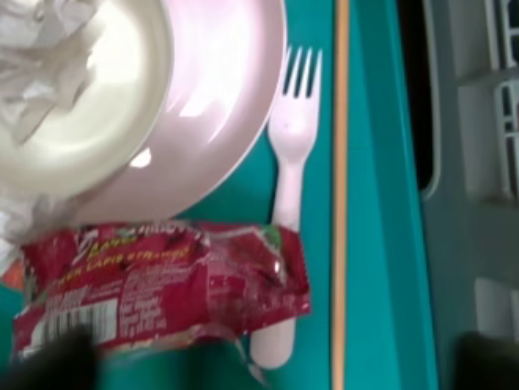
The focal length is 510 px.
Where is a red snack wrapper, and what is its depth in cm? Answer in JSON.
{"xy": [172, 283], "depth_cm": 19.0}
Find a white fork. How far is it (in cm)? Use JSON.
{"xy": [294, 120], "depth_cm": 25.4}
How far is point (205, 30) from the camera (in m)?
0.25
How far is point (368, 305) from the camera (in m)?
0.27
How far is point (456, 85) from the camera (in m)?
0.23
